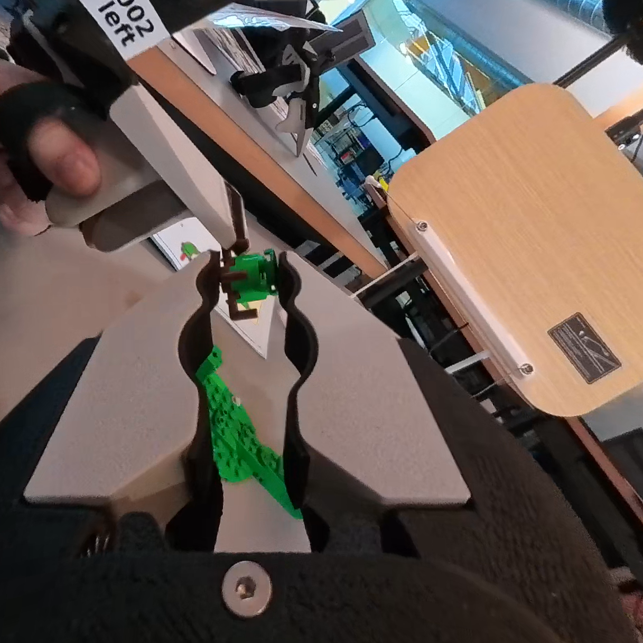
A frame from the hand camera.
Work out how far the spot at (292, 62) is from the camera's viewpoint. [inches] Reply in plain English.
Roughly 23.7 inches from the viewpoint.

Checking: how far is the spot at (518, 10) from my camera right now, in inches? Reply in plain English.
About 177.4 inches.

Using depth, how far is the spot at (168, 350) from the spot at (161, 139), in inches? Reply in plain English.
That's roughly 3.3 inches.

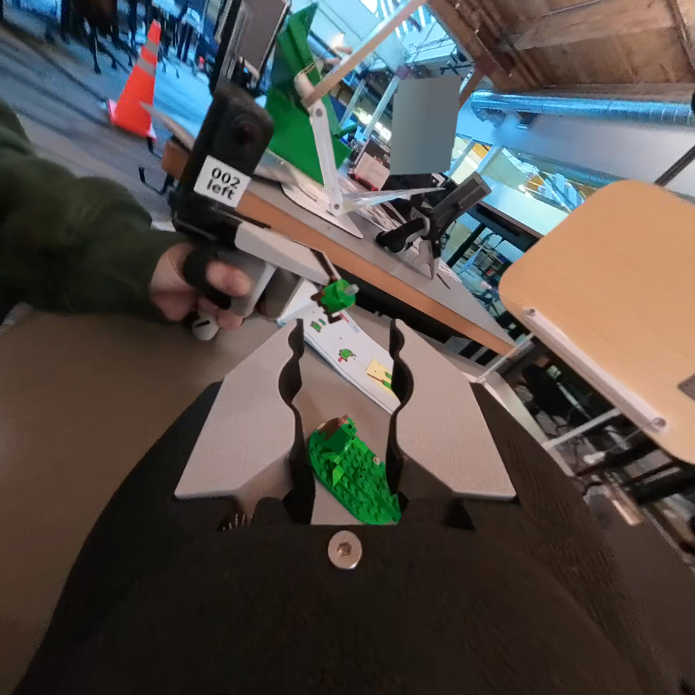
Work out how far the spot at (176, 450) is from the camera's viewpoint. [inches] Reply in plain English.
Roughly 2.8 inches from the viewpoint.

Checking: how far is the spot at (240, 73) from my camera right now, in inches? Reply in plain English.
About 49.8 inches.

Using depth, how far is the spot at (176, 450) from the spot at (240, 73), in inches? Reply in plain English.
That's roughly 69.0 inches.

